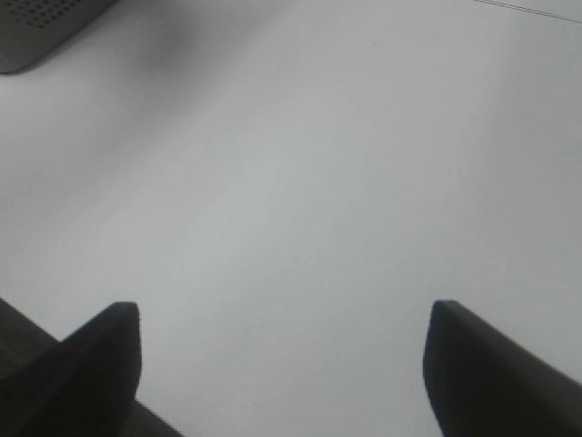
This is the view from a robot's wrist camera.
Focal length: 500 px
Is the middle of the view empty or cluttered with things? The middle of the view is empty.
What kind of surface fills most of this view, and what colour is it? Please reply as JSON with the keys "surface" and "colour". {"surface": "tabletop", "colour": "white"}
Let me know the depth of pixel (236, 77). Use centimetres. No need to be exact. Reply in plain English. In camera coordinates, pixel (236, 77) has a depth of 53 cm.
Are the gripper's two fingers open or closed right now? The gripper is open, with its two fingers spread apart.
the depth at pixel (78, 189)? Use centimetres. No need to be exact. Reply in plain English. The z-distance from the camera to pixel (78, 189) is 47 cm.
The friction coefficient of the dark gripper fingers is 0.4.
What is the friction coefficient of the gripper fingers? The friction coefficient of the gripper fingers is 0.4.
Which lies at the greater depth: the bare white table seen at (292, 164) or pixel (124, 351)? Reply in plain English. Checking the bare white table seen at (292, 164) against pixel (124, 351), the farther from the camera turns out to be the bare white table seen at (292, 164).
